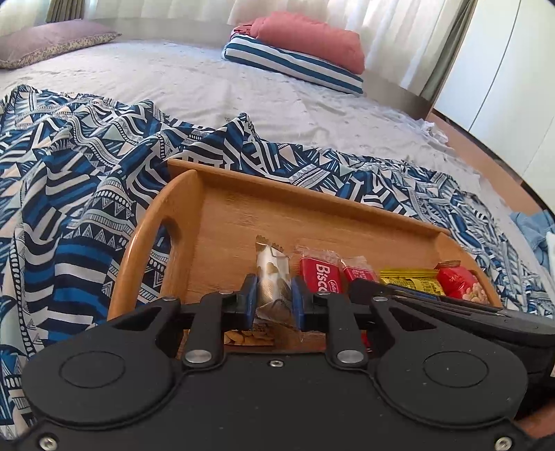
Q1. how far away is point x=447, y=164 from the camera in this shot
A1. It's roughly 72.7 centimeters from the lens.

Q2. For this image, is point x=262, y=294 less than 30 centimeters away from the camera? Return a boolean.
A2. True

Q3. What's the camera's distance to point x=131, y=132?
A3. Approximately 28.2 centimeters.

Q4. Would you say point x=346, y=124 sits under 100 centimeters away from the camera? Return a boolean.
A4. True

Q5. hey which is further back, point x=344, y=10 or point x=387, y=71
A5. Point x=387, y=71 sits farther back.

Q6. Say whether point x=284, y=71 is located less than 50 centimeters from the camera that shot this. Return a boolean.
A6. False

